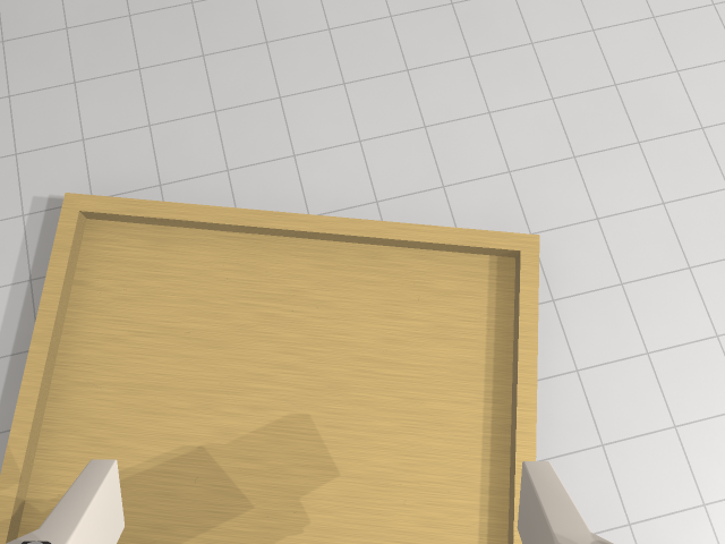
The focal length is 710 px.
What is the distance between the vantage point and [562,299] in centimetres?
27.8

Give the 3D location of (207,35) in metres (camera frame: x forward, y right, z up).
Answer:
(0.309, -0.068, 0.103)

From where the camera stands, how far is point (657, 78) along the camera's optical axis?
12.11 inches

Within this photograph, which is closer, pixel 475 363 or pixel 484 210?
pixel 475 363

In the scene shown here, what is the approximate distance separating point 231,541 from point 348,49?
0.20 m

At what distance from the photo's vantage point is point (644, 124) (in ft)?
0.99

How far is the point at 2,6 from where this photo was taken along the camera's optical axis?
1.022ft

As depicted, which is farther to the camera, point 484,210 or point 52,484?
point 484,210

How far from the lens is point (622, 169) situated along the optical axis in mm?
295

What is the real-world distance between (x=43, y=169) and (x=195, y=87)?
0.07 m

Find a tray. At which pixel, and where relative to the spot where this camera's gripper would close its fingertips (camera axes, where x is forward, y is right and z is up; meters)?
(279, 376), offset (0.075, -0.019, 0.020)

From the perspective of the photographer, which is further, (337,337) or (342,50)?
(342,50)

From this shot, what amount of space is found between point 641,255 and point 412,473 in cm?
12.4

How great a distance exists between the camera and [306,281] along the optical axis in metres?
0.27

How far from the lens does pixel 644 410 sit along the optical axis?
266 millimetres

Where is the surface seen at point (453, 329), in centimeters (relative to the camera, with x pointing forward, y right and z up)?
(27.0, 3.4, -2.2)

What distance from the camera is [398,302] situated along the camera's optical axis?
0.895 ft

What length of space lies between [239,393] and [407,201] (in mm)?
101
